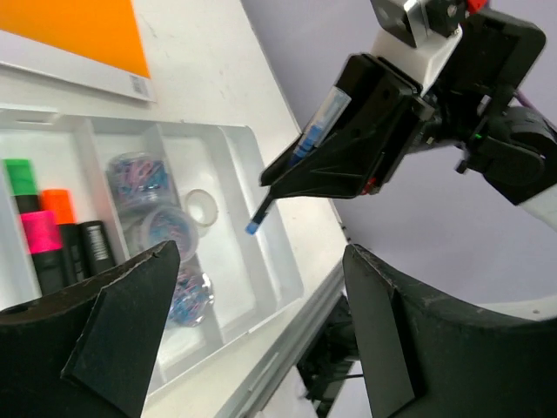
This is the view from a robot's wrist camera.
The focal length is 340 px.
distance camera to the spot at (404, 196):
28.7 inches
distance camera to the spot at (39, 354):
2.5 inches
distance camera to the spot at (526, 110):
12.4 inches
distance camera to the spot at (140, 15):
18.2 inches
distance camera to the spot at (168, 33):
19.5 inches
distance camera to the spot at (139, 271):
4.3 inches
